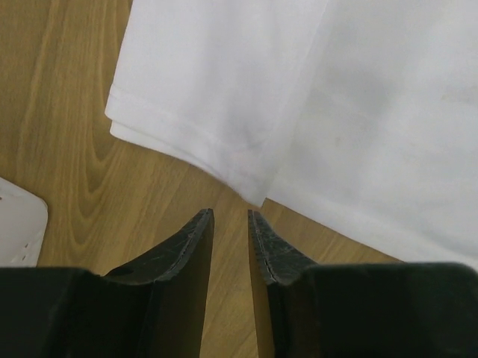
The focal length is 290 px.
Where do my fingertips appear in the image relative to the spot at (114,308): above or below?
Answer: above
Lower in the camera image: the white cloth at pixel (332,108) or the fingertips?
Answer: the fingertips
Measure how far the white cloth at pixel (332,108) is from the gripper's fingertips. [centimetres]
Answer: 8.6
